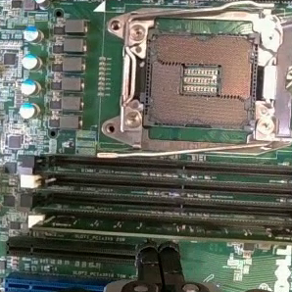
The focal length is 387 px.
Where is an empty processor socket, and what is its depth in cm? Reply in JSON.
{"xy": [198, 77], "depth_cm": 20.6}
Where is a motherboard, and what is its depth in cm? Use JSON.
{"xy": [62, 54], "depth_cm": 21.2}
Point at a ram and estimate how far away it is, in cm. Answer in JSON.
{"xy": [208, 229], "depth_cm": 20.4}
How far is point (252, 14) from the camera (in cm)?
20.3
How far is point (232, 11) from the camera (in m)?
0.20
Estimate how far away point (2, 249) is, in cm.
21.7
